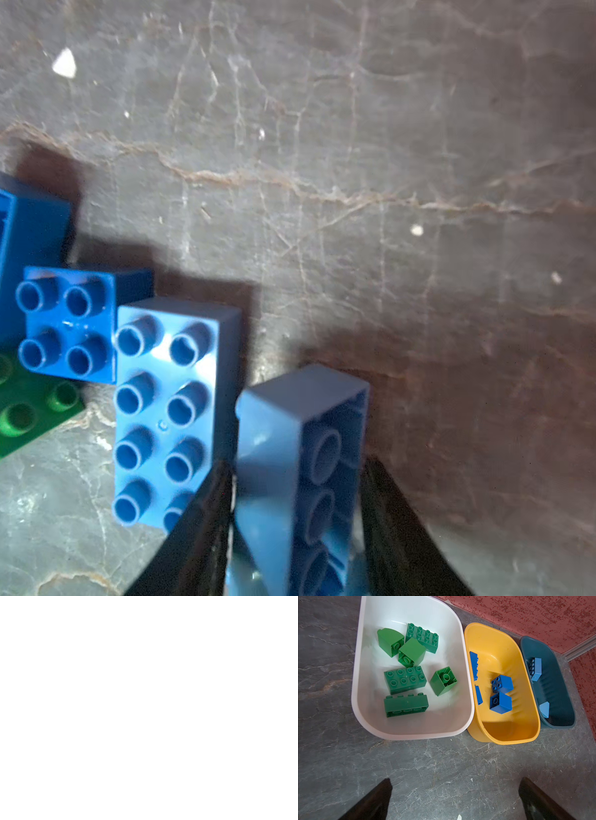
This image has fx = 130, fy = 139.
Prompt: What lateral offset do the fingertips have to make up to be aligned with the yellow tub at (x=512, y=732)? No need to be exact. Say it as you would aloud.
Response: fourteen centimetres right

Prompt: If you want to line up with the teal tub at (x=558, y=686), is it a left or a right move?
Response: right

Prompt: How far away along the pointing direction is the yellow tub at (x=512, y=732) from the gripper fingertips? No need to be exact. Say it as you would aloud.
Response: twenty centimetres

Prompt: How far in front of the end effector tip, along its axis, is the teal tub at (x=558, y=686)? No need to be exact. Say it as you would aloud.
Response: thirty-two centimetres

